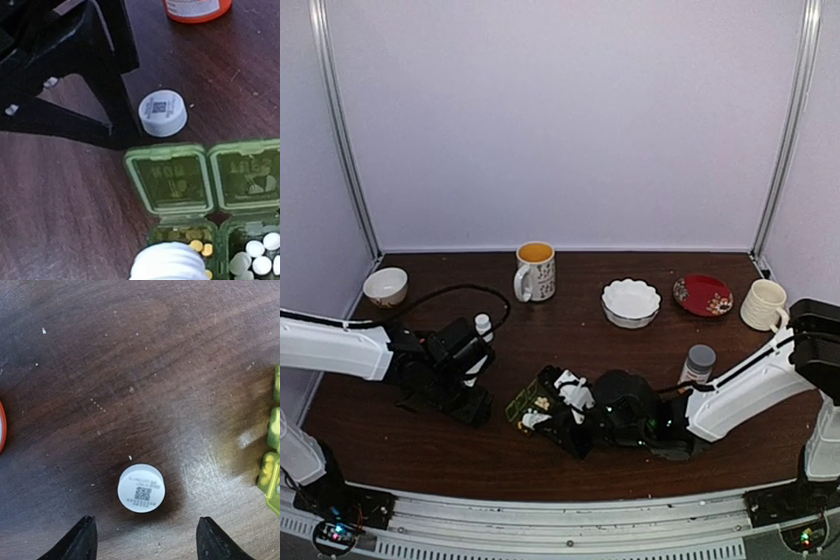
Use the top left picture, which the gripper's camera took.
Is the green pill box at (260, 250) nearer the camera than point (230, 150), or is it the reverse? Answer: point (230, 150)
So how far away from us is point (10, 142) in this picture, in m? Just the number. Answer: 0.237
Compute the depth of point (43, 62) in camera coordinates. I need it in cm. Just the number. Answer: 11.7
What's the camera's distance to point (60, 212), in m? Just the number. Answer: 0.191
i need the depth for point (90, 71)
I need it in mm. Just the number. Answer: 128
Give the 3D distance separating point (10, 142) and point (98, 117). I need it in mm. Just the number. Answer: 64
